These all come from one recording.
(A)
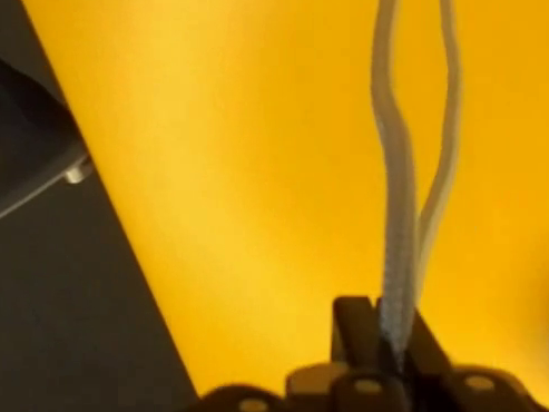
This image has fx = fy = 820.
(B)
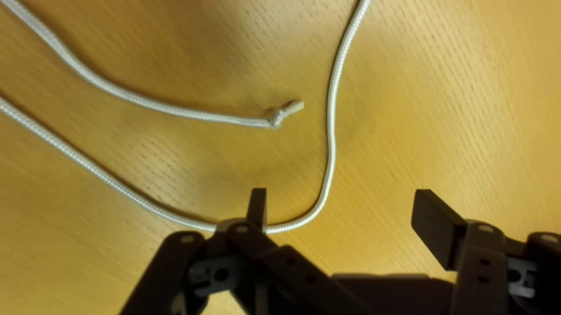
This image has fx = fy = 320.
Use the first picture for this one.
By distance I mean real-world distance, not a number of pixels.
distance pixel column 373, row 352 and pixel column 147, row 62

Approximately 57.0 centimetres.

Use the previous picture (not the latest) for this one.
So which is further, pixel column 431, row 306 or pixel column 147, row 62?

Pixel column 431, row 306.

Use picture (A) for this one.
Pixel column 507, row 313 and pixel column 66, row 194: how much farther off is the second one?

Approximately 119.9 centimetres.

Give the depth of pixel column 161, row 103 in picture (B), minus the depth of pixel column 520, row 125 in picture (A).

-48.1 centimetres.

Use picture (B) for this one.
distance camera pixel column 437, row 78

Approximately 25.1 centimetres.

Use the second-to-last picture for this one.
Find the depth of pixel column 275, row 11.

Approximately 64.1 centimetres.

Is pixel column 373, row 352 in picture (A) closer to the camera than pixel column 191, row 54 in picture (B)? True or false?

True.

